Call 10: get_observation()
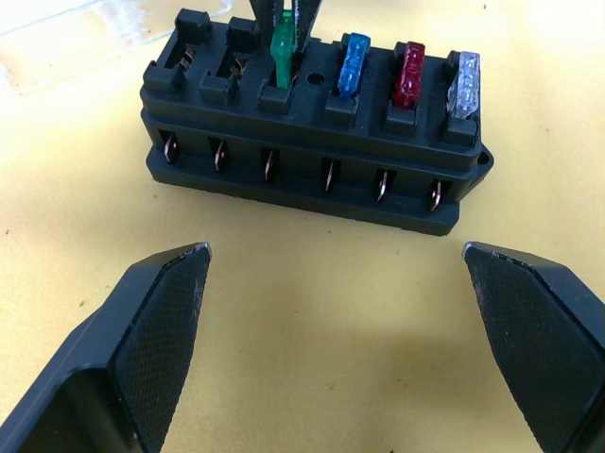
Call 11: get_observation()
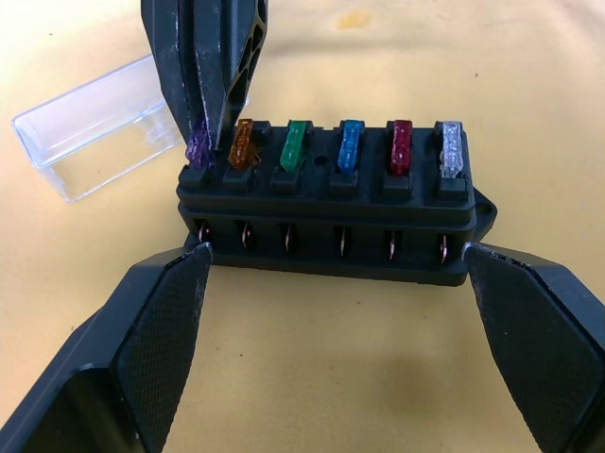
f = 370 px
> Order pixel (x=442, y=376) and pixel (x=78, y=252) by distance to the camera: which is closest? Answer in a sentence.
Measured from the camera, the closer of pixel (x=442, y=376) and pixel (x=78, y=252) is pixel (x=442, y=376).
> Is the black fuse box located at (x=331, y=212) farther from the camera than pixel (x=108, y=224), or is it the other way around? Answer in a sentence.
When the black fuse box located at (x=331, y=212) and pixel (x=108, y=224) are compared by camera distance, the farther is pixel (x=108, y=224).
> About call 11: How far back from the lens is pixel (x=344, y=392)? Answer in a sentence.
The z-distance from the camera to pixel (x=344, y=392) is 103 millimetres.
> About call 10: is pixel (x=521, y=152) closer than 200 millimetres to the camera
yes
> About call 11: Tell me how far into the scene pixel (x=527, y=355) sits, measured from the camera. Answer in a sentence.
Pixel (x=527, y=355) has a depth from the camera of 71 millimetres.
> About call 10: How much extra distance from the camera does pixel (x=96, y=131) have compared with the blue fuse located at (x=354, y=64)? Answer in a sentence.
Seen from the camera, pixel (x=96, y=131) lies further off than the blue fuse located at (x=354, y=64) by about 34 millimetres.
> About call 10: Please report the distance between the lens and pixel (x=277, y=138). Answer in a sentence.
Pixel (x=277, y=138) lies at roughly 100 millimetres from the camera.
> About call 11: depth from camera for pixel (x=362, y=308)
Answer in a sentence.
The camera sees pixel (x=362, y=308) at a depth of 117 millimetres.
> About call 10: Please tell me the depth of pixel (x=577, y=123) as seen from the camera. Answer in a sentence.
Pixel (x=577, y=123) appears at a camera distance of 131 millimetres.
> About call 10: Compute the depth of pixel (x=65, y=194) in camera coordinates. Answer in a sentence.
The depth at pixel (x=65, y=194) is 116 millimetres.
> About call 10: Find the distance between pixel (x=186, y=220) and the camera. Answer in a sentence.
The range from the camera to pixel (x=186, y=220) is 114 millimetres.
